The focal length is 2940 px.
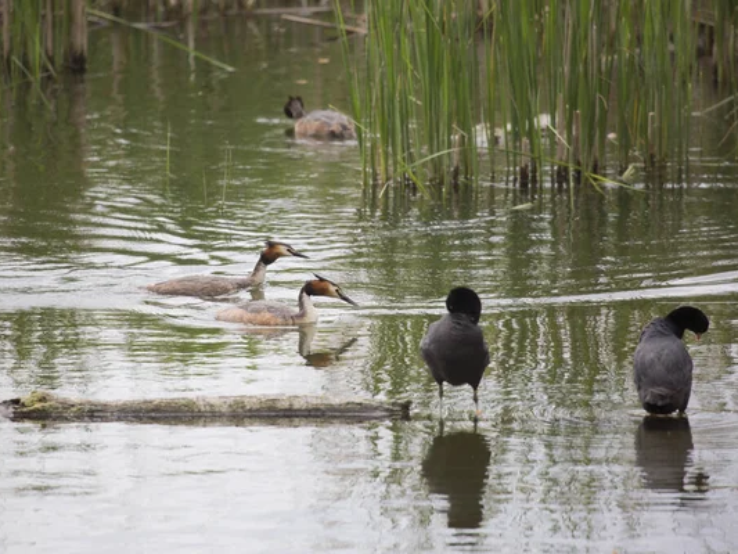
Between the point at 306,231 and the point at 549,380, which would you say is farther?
the point at 306,231

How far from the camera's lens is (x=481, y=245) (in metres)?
24.3

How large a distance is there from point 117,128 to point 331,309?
1610 centimetres

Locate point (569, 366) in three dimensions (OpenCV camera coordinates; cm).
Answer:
(115, 51, 1688)

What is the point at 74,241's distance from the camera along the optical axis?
81.5ft

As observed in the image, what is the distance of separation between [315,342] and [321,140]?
16254 mm

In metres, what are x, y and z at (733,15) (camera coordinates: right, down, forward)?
(4.22, -3.03, 34.15)

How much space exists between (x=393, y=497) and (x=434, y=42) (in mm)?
12268

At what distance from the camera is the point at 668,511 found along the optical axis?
1201cm

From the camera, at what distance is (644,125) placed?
89.5 feet

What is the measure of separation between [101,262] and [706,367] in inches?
312

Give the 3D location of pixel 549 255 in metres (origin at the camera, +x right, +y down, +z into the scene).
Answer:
(1.43, -0.17, 23.38)

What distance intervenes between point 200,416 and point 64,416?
677 millimetres

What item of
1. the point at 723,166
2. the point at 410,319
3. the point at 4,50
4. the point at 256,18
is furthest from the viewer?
the point at 256,18

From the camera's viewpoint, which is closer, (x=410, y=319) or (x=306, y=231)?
(x=410, y=319)

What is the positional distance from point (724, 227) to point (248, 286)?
195 inches

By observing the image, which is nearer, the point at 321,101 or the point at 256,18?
the point at 321,101

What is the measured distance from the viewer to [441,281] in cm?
2177

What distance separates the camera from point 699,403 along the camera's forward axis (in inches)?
598

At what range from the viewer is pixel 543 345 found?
1794cm

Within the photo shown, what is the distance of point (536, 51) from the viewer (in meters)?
25.0

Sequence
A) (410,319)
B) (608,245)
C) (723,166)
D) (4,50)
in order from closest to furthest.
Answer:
1. (410,319)
2. (608,245)
3. (723,166)
4. (4,50)

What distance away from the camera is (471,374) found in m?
14.7
